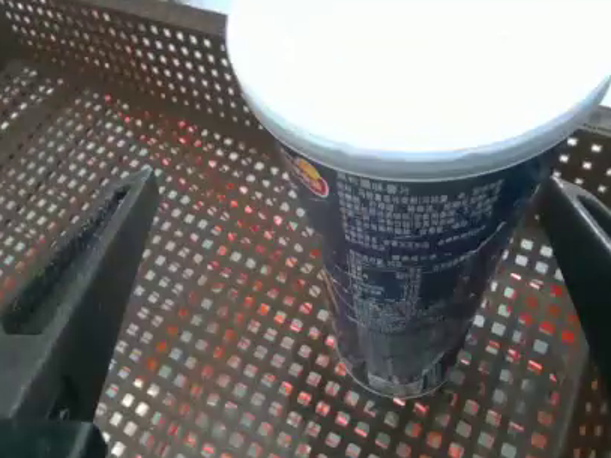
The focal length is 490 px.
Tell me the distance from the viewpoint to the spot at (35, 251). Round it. Approx. 33 cm.
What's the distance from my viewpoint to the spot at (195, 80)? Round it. Approx. 32 cm.
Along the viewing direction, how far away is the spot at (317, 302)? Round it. Approx. 29 cm.
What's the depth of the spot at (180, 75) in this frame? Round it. Approx. 32 cm.
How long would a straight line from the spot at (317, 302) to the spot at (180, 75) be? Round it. Approx. 17 cm.
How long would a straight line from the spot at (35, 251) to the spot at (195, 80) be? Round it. Approx. 16 cm.
